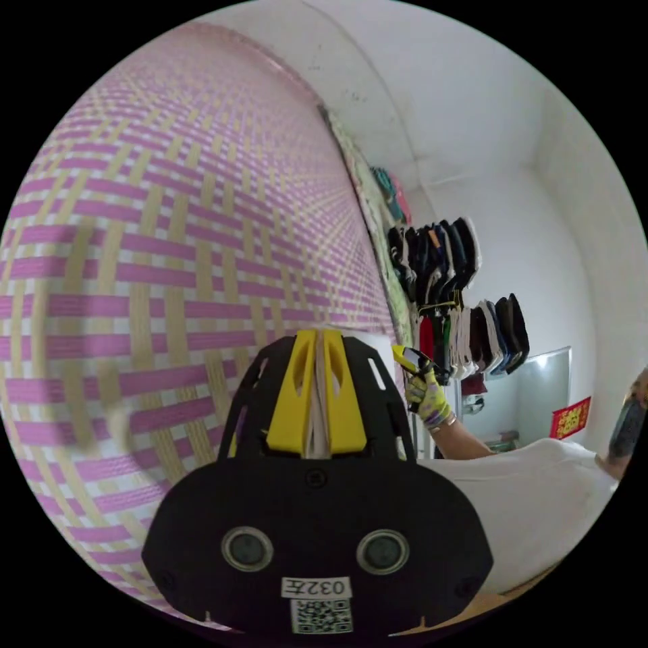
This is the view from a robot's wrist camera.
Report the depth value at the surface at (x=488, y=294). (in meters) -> approximately 1.627 meters
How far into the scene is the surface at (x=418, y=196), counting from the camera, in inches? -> approximately 74.9 inches
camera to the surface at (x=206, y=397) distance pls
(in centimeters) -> approximately 14.3 centimeters
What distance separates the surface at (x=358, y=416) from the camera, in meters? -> approximately 0.071 meters
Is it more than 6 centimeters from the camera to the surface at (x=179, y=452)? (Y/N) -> Y
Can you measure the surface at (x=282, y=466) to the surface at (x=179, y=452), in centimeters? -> approximately 13.1 centimeters
